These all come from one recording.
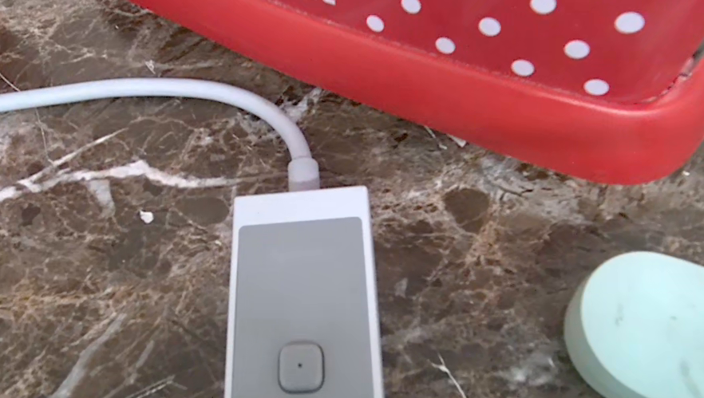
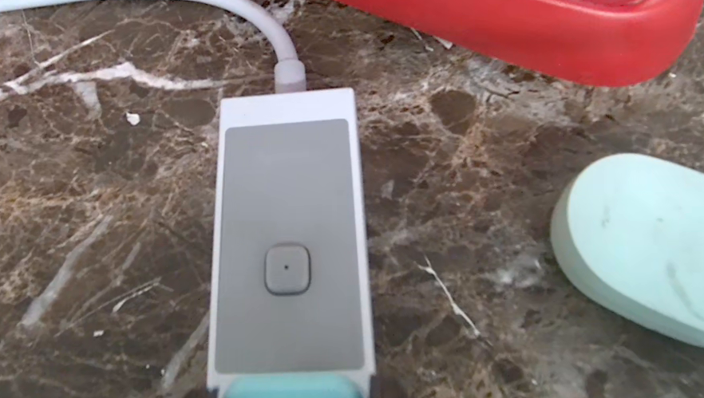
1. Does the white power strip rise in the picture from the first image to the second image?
yes
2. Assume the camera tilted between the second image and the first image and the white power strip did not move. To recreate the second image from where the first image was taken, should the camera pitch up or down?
down
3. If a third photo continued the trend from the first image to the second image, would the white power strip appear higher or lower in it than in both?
higher
